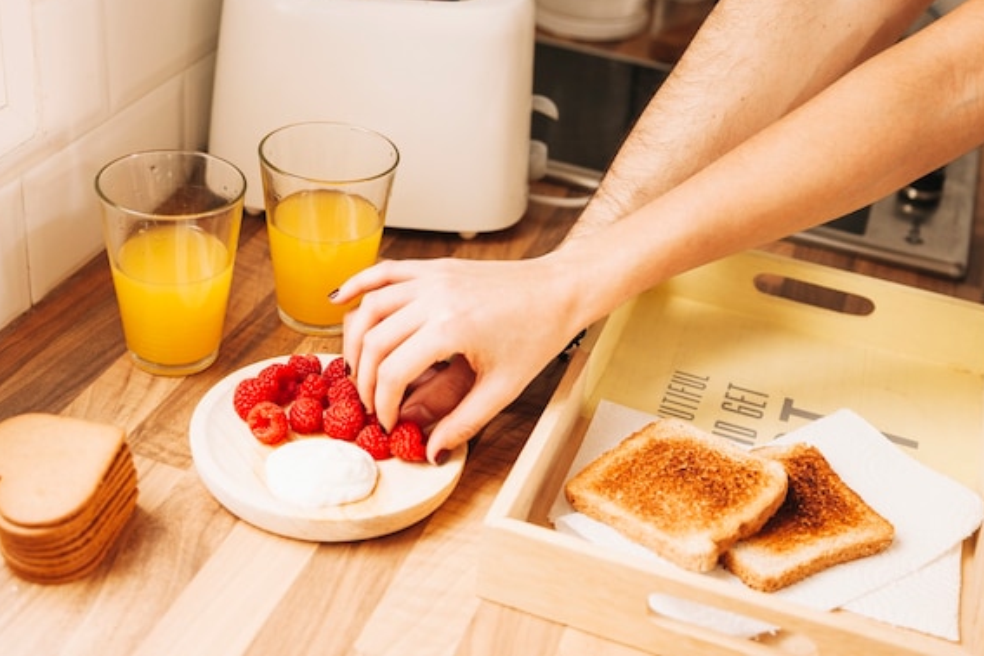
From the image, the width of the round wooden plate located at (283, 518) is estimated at 0.138 m.
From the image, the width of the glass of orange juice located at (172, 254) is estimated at 0.075 m.
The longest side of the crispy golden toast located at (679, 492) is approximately 0.121 m.
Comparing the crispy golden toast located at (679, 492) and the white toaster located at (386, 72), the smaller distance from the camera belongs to the crispy golden toast.
